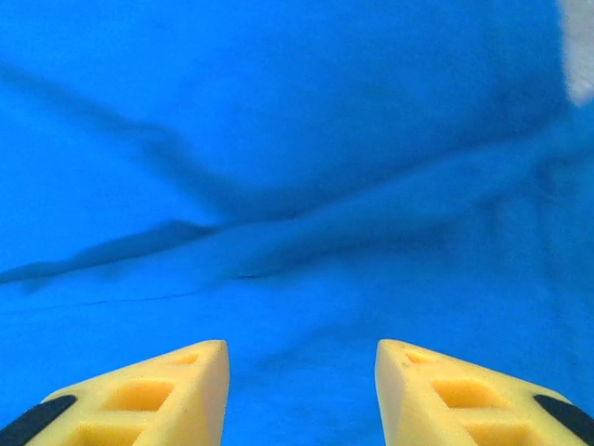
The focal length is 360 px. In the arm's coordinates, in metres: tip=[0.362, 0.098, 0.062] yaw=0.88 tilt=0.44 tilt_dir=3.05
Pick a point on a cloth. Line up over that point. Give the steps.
Cloth: pixel (298, 181)
Going straight down, the gripper lands at: (332, 302)
Error right in the picture ≈ -0.014 m
Error up in the picture ≈ 0.045 m
Picture right, in the arm's axes = (cos(yaw), sin(yaw)) = (cos(0.88), sin(0.88)) = (0.637, 0.771)
Picture up, in the arm's axes = (-sin(yaw), cos(yaw)) = (-0.771, 0.637)
Move = error right * picture right + error up * picture up = -0.014 * (0.637, 0.771) + 0.045 * (-0.771, 0.637) = (-0.044, 0.018) m
Target = tip + move = (0.362, 0.098) + (-0.044, 0.018) = (0.318, 0.116) m
Distance to move = sqrt((-0.044)^2 + 0.018^2) = 0.048 m
Lined up before moving (within 0.02 m)? 0.048 >= 0.02, so no
